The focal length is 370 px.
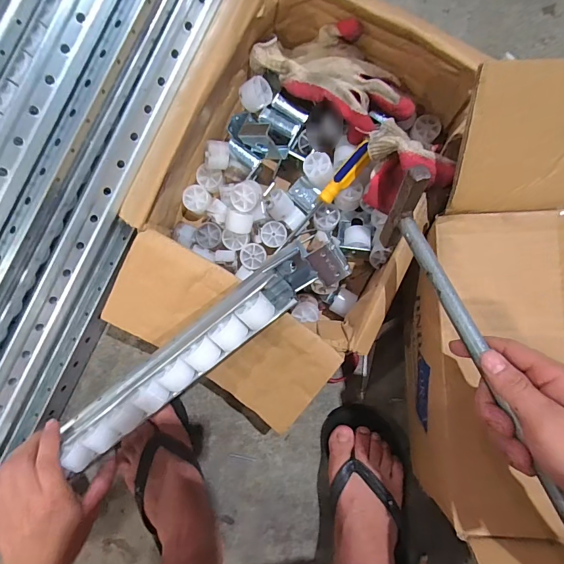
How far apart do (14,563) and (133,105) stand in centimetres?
48.9

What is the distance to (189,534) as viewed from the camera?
417 millimetres

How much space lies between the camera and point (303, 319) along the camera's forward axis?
0.46 m

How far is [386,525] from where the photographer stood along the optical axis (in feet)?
1.48

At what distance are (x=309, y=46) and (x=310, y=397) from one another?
0.43 metres

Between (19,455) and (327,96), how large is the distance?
511 mm

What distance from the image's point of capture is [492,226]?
0.37 m

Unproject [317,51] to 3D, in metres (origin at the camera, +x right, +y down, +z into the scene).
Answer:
(0.044, -0.286, 0.464)

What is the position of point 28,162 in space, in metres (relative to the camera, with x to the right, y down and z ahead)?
(-0.273, -0.129, 0.403)

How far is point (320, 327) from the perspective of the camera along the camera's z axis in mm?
439

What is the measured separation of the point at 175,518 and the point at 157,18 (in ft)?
1.90

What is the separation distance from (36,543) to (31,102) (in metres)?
0.44

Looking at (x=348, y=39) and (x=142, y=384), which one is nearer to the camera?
(x=142, y=384)

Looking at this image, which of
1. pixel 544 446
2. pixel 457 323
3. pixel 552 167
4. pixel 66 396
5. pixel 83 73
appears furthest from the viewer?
pixel 66 396

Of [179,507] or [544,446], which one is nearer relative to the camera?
[544,446]

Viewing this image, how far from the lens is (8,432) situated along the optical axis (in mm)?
460

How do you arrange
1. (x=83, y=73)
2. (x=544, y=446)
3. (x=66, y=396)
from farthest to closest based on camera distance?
(x=66, y=396)
(x=83, y=73)
(x=544, y=446)

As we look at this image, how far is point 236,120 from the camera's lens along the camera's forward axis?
49.2 cm

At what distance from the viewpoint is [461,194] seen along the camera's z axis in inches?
14.41

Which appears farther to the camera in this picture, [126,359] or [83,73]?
[126,359]

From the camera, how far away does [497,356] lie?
0.933 ft

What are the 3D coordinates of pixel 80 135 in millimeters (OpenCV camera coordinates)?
(-222, -161, 411)

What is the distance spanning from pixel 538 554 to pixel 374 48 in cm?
54.6
